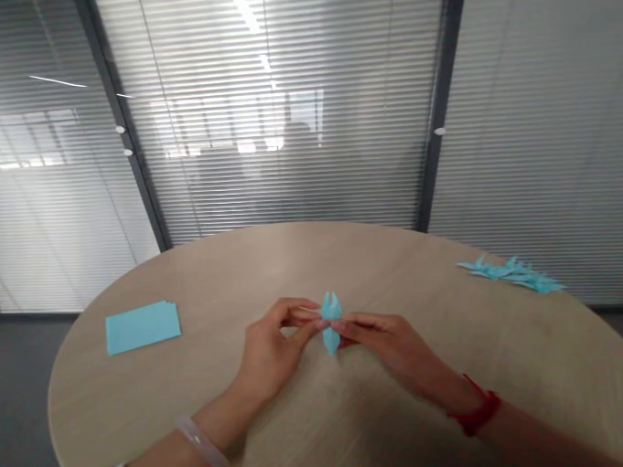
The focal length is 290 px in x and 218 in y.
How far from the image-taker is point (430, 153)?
1098 millimetres

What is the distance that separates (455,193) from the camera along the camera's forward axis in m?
1.187

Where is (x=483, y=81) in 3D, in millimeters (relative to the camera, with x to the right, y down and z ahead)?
(555, -666, 1004)

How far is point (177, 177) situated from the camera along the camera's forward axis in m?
2.792

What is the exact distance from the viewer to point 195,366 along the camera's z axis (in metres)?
0.390

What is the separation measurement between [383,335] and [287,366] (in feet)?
0.351

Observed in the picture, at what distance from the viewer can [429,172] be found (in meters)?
1.148

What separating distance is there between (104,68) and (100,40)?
0.102 metres

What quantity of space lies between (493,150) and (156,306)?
124.4cm

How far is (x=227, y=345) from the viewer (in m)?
0.432

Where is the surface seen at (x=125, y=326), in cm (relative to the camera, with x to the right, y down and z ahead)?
(-30.9, 20.6, 46.0)

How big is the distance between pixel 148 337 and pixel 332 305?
0.306 metres

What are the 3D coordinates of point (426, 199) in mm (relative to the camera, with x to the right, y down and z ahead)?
(440, -183, 1211)

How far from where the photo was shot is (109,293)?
0.553 m

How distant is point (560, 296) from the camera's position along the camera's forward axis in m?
0.568

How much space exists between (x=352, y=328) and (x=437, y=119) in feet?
3.351

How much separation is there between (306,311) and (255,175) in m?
2.691

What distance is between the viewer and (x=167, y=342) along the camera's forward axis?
1.413 ft
